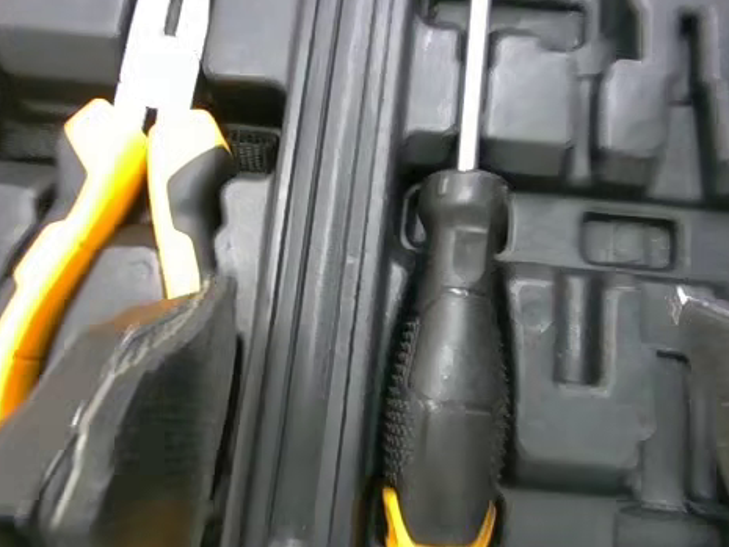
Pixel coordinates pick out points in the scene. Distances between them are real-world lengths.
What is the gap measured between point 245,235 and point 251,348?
2.4 cm

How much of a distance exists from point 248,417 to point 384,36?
3.31 inches

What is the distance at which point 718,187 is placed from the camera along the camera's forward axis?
13.6cm

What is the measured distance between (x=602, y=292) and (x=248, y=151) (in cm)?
8.6

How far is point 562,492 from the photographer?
0.402 feet

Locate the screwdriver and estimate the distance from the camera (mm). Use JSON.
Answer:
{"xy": [444, 367], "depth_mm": 116}

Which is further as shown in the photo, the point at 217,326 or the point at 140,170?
the point at 140,170

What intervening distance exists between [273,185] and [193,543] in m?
0.071

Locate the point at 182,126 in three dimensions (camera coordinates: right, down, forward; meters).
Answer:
(-0.038, -0.031, 0.133)

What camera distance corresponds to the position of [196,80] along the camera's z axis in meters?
0.140

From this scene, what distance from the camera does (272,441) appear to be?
0.381 ft

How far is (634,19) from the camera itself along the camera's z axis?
146mm

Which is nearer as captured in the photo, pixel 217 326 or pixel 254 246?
pixel 217 326

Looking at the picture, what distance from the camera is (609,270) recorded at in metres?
0.134

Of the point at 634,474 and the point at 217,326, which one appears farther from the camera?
the point at 634,474

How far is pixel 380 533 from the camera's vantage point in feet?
0.395

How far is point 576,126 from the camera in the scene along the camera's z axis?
0.455 ft

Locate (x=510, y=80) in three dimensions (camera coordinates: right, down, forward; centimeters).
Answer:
(3.4, -4.4, 13.9)
